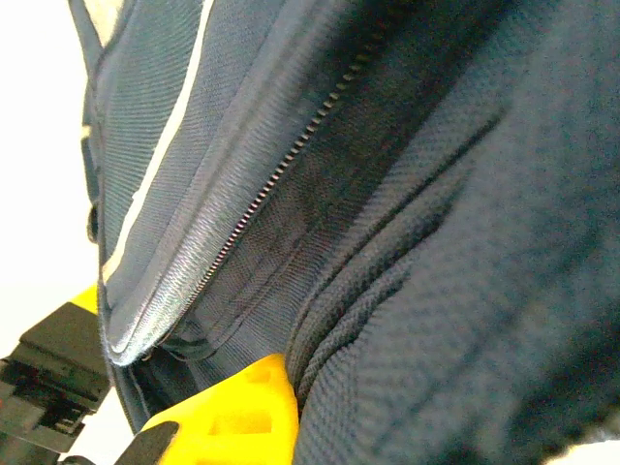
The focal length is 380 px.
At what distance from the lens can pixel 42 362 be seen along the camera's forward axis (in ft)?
0.775

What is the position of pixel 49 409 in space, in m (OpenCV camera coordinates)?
(-0.151, 0.101, 0.220)

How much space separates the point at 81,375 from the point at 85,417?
2.6 centimetres

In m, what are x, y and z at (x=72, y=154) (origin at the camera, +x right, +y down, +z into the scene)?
(-0.378, -0.129, 0.601)

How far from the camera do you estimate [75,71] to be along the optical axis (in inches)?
23.84

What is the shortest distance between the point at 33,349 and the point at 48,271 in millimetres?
413

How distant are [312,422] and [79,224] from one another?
66.0 centimetres

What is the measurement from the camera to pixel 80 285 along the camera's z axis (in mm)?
607

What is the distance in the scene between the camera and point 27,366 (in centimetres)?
23.4

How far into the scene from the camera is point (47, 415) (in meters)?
0.220

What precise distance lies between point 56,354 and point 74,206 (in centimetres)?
44.1

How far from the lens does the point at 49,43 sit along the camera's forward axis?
0.585m

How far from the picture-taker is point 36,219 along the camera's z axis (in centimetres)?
56.9

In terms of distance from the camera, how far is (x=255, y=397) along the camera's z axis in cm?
7.3

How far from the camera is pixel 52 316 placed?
9.37 inches

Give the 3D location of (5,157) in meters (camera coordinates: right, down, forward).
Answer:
(-0.441, -0.113, 0.547)
